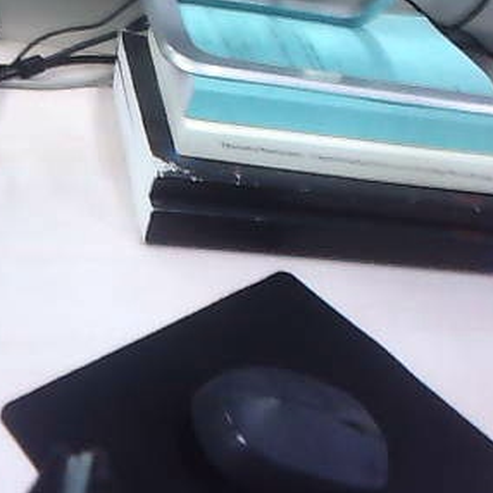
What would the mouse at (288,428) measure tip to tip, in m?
Roughly 0.095 meters at its longest.
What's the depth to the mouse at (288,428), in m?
0.360 meters from the camera.
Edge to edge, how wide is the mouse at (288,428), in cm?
Close to 5.9 centimeters.
